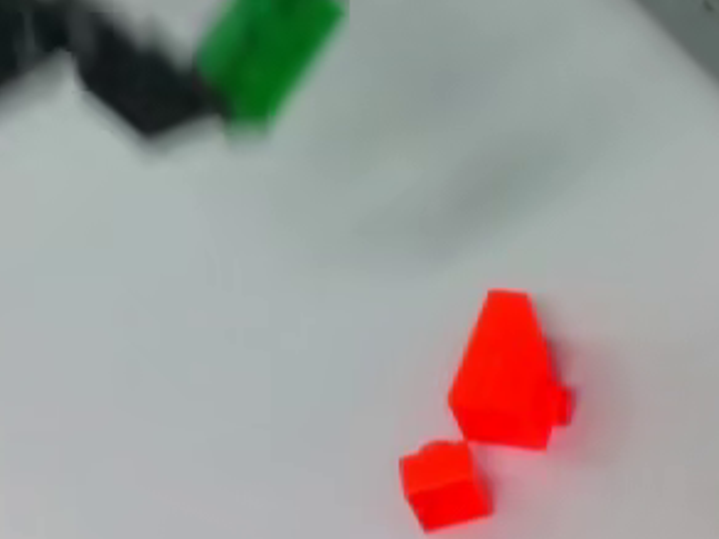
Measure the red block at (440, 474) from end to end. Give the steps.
Actual span ~ 1.7 cm
Edges: (430, 443), (456, 523)
Span in pixels = sqrt((456 - 430)**2 + (523 - 443)**2) = 84 px
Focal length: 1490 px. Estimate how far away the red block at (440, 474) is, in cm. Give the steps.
Distance from the camera = focal length * actual span / span in pixels = 1490 * 1.7 / 84 = 30.2 cm
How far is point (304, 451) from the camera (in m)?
0.340
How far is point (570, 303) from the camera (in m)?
0.342
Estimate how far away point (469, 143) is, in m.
0.390
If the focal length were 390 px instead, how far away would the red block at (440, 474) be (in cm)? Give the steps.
Distance from the camera = focal length * actual span / span in pixels = 390 * 1.7 / 84 = 7.9 cm
